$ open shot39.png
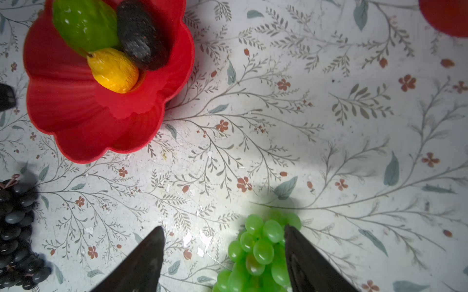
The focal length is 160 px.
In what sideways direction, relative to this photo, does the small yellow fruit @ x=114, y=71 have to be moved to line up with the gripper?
Right.
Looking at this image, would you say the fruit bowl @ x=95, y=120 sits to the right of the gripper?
No.
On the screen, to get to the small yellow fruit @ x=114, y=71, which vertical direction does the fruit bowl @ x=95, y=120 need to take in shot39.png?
Up.
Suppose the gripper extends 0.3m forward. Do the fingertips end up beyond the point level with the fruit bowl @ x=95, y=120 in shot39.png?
Yes.
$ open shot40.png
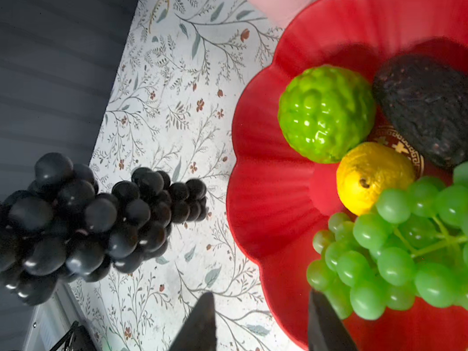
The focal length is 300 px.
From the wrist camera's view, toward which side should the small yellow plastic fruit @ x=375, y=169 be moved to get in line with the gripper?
Left.
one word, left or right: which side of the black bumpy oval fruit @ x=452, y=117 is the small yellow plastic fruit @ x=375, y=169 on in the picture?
Left.
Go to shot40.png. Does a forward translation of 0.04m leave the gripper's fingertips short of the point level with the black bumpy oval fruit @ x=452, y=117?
Yes.
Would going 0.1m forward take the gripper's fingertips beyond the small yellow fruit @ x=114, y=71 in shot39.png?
No.
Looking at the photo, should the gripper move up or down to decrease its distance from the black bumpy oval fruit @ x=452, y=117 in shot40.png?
Up.
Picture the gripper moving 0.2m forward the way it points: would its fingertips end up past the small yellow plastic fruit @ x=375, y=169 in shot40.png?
Yes.
